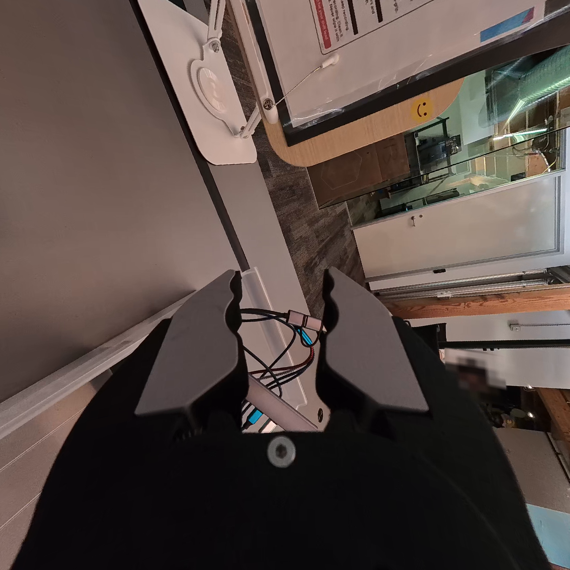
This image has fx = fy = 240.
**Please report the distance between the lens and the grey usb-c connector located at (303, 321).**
The camera is 291 millimetres from the grey usb-c connector located at (303, 321).

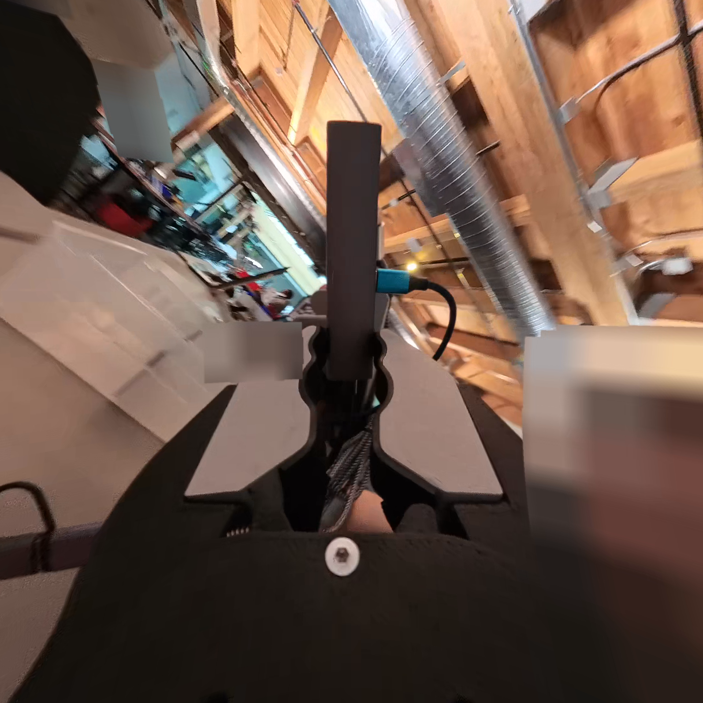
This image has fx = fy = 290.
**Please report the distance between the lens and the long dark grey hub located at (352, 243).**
The camera is 124 millimetres from the long dark grey hub located at (352, 243).

